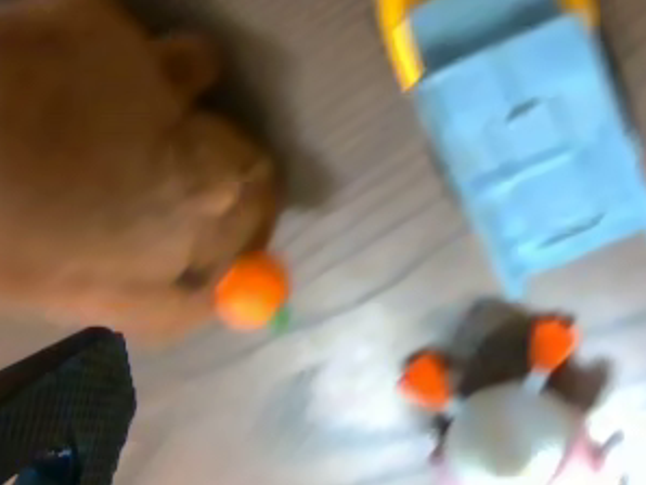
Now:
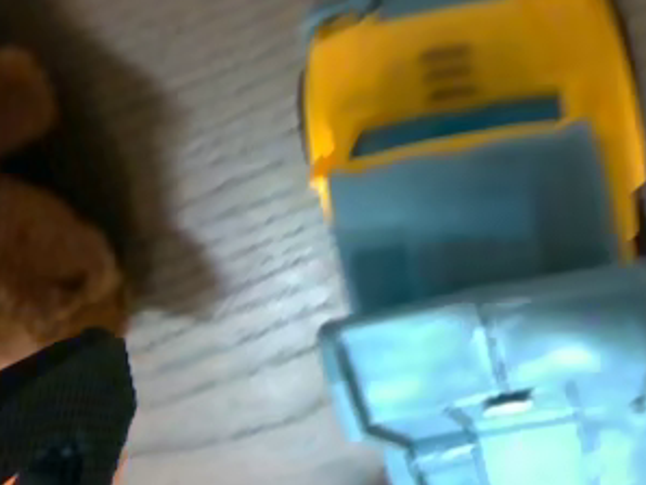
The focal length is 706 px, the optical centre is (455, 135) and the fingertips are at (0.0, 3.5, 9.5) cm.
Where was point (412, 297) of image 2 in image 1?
[459, 55]
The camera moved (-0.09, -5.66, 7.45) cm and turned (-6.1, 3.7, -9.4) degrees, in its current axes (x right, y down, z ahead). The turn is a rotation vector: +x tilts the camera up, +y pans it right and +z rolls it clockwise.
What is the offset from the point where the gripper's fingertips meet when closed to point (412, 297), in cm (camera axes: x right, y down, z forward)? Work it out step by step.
Match in image 1: (459, 55)
Lens distortion: small
Without the rotation = (459, 55) rotated by (6.1, -3.7, 9.4) degrees = (433, -24)
Disparity in y = -24 − 297 = -321 px
Pixels from centre = -24 − 135 = -159 px
Depth = (focal length × move down − pixels from centre × move ahead) ÷ disparity = (706 × (-5.66) − (-159) × 7.45) ÷ (-321) = (-3995.96 − (-1184.55)) ÷ (-321) = -2811.41 ÷ (-321) = 8.8 cm
Right of the camera = (x − centre x) × depth ÷ focal length = (412 − 455) × 8.8 ÷ 706 = -0.5 cm
Down from the camera = (y − centre y) × depth ÷ focal length = (297 − 135) × 8.8 ÷ 706 = 2.0 cm
From the fingertips = (right, down, depth) − fingertips = (-0.5, 2.0, 8.8) − (0.0, 3.5, 9.5) = (-0.5, -1.5, -0.7) cm
Would the fingertips close on that exact spot? maybe
